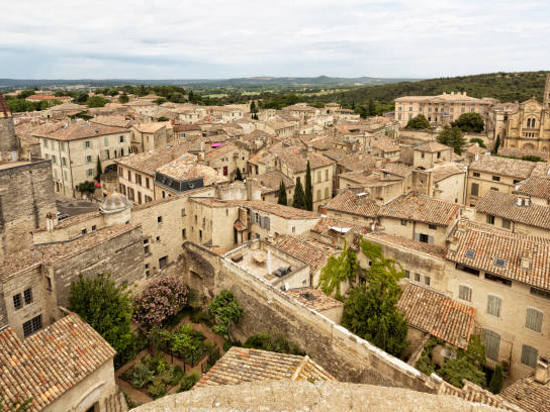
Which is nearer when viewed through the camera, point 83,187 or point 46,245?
point 46,245

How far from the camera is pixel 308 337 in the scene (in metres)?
20.4

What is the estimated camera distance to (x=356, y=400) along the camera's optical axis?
9.77m

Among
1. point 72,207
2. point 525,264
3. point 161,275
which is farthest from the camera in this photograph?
point 72,207

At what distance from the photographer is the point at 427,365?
65.4 feet

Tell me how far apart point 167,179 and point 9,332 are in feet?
75.4

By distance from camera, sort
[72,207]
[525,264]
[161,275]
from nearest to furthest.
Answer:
1. [525,264]
2. [161,275]
3. [72,207]

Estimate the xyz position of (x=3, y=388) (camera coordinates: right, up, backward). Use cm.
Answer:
(-958, -644, -1494)

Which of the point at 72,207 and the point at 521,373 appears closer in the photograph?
the point at 521,373

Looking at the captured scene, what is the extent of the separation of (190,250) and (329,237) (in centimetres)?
981

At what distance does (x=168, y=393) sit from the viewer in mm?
21797

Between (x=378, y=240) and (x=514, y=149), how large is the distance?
5270cm

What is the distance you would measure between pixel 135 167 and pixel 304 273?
88.6ft

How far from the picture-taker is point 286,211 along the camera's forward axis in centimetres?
3300

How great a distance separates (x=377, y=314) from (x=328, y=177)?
3344 centimetres

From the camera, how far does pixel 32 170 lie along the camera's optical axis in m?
33.0

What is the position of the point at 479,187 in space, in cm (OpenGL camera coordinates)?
(2220, 203, -4591)

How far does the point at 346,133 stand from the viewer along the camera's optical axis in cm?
7681

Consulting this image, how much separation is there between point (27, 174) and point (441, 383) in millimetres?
31878

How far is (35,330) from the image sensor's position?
21.8 meters

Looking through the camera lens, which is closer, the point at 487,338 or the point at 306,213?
the point at 487,338

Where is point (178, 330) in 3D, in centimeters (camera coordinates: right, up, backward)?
(-593, -767, -2600)

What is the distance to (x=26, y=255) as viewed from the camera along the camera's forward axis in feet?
73.1
